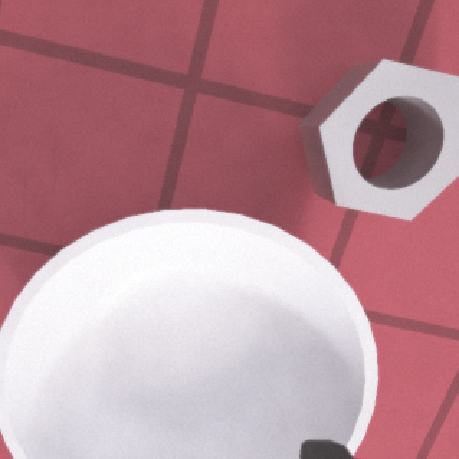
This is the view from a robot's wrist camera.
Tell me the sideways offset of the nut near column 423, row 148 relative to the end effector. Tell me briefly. My estimate is 7.5 cm to the right.
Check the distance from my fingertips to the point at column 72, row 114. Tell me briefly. About 8.2 cm from the point at column 72, row 114.
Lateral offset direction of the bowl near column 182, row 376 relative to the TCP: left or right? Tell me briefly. Right, as far as I can tell.
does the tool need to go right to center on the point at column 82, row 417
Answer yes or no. no
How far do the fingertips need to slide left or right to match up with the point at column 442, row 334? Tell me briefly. Looks like 9.5 cm to the right.
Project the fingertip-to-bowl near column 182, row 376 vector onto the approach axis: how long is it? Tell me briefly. Around 5.8 cm forward.
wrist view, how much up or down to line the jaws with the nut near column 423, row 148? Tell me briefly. Move 4.1 cm up.
